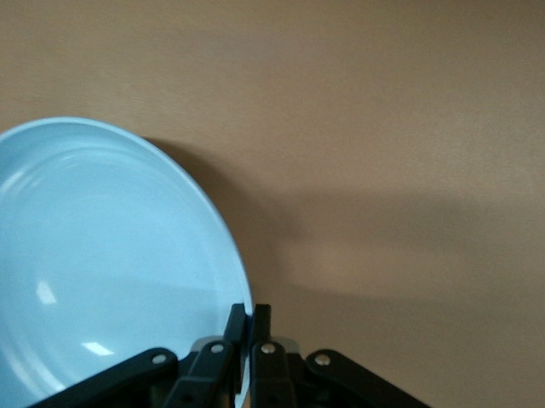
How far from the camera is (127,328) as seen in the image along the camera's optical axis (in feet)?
0.62

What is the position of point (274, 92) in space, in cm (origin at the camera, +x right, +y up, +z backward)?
(0.0, 6.6, -19.1)

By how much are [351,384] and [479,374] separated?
0.543 ft

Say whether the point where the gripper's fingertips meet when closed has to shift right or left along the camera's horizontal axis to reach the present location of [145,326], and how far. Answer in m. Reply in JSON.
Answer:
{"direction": "left", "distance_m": 0.062}

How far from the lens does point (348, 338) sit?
0.21 m

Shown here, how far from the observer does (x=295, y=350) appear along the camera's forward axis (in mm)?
172

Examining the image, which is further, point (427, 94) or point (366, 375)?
point (427, 94)

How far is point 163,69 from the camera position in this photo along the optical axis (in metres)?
0.19

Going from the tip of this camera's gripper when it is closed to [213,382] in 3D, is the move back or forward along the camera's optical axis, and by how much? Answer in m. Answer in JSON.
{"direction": "back", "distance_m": 0.071}

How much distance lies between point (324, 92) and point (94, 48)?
13.8 centimetres

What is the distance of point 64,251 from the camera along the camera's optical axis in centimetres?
18.2

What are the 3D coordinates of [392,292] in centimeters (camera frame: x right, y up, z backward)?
(7.3, -5.4, -20.4)

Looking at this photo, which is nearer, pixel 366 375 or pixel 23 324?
pixel 366 375

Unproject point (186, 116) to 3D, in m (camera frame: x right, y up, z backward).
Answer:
(-0.052, 0.053, -0.194)

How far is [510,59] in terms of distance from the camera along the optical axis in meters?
0.18

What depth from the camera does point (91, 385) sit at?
0.10 meters

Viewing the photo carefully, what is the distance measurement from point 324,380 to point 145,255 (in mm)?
118

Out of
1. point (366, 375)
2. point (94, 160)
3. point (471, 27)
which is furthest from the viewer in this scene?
point (471, 27)

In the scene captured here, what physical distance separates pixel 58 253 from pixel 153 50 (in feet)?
0.42

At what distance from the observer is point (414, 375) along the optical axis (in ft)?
0.69

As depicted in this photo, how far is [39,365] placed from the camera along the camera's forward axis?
193mm

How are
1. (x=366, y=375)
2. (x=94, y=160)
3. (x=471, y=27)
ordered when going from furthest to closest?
1. (x=471, y=27)
2. (x=94, y=160)
3. (x=366, y=375)

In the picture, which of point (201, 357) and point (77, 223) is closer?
point (201, 357)

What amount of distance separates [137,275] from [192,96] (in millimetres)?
107

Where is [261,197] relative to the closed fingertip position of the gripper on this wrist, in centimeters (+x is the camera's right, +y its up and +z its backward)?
(0.3, 6.4, -3.4)

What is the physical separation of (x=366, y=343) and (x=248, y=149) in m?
0.14

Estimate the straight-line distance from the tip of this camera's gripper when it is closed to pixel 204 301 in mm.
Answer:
30
